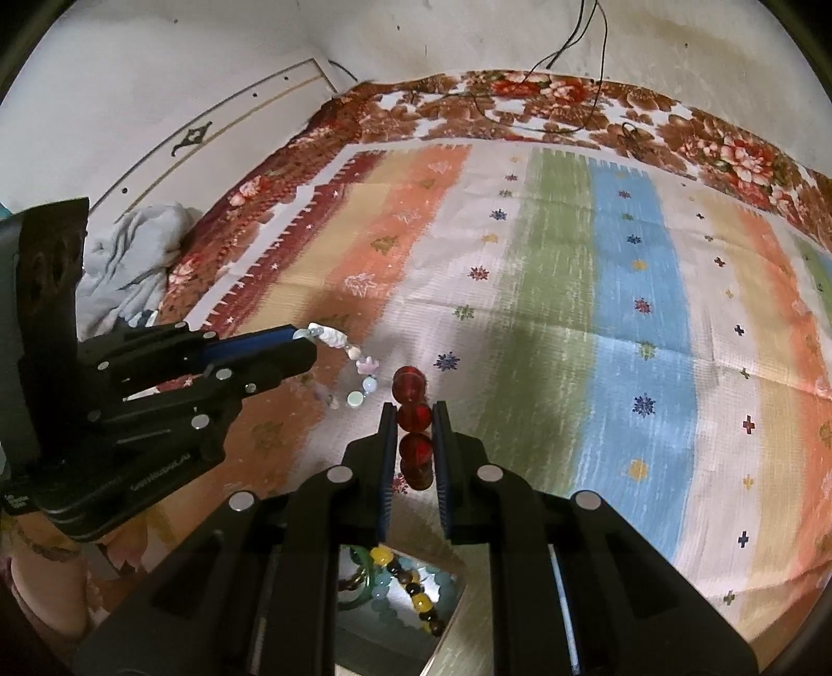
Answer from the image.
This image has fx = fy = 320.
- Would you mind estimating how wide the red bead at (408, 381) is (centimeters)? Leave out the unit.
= 1.3
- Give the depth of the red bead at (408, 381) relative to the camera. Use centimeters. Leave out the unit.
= 12.5
